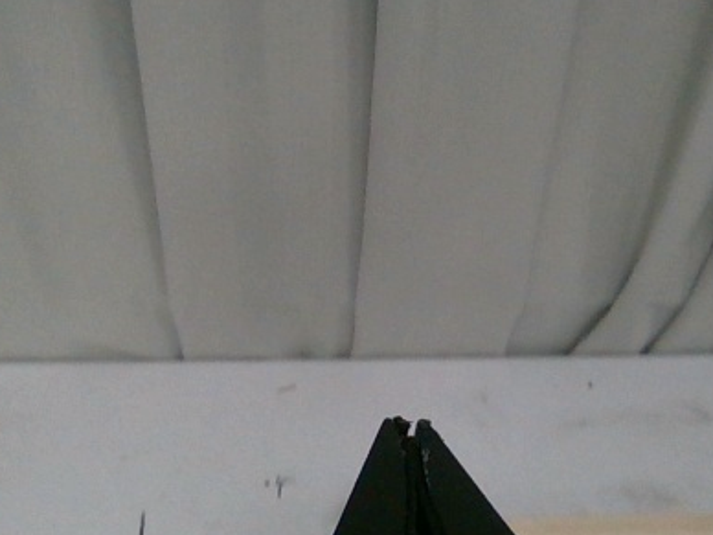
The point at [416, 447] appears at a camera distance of 9.2 cm.
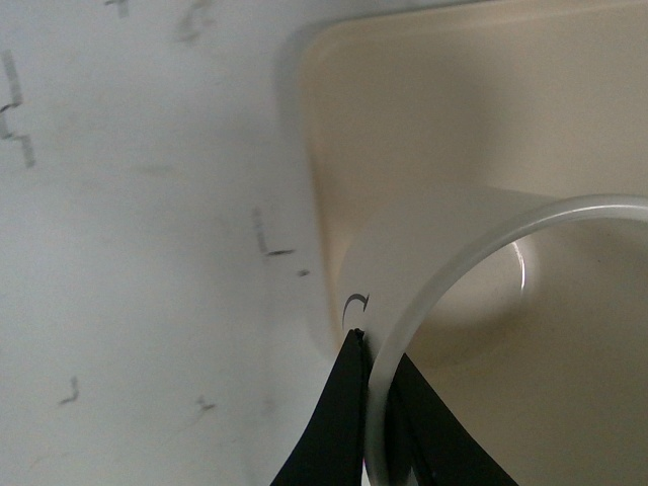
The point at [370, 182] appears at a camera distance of 24.7 cm.
